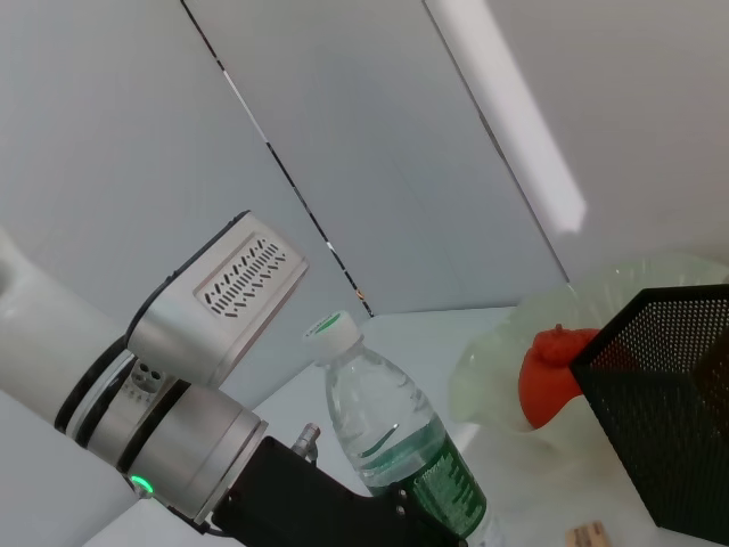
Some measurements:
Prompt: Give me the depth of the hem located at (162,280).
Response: not in this picture

Prompt: Where in the image can you see a fruit plate?
Response: (484,377)

Prompt: Range to the point at (368,471)?
Response: 0.402 meters

